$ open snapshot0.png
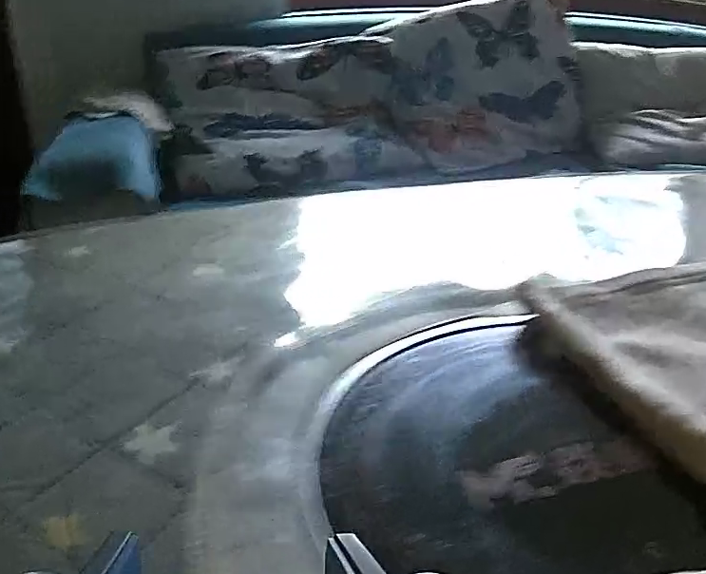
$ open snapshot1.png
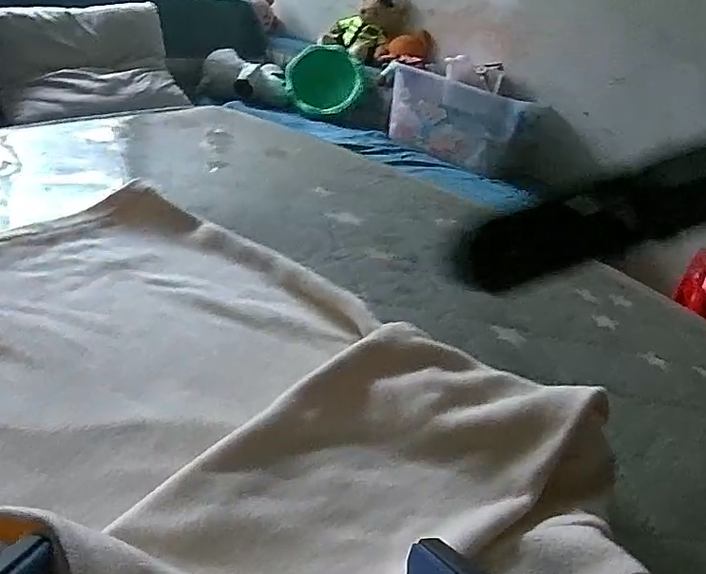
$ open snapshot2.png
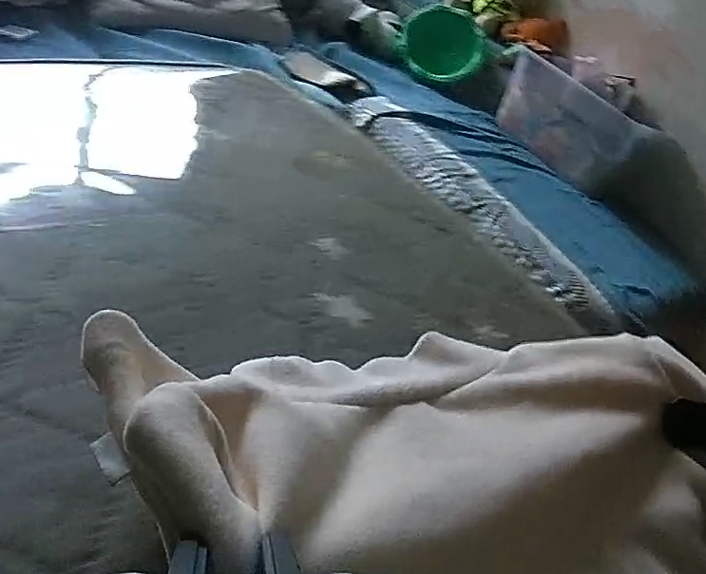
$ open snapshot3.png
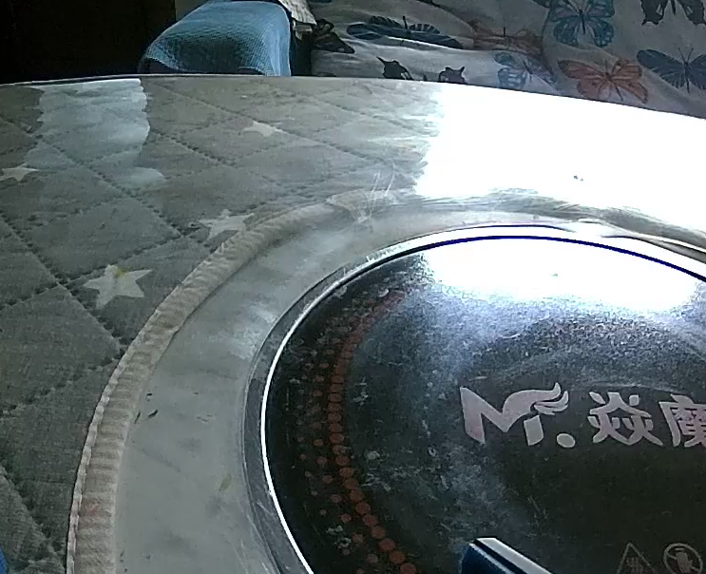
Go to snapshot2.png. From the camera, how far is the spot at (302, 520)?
around 166 millimetres
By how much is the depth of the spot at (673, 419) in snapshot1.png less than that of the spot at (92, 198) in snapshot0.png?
811 millimetres
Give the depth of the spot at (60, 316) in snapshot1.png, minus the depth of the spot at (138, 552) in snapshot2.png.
106 millimetres
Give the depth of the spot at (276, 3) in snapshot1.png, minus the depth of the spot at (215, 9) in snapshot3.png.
1277 millimetres
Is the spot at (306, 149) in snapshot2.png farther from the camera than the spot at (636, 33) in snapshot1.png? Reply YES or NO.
NO
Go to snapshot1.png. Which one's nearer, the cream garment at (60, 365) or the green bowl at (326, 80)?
the cream garment
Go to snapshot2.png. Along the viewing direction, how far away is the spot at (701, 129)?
around 1855 millimetres
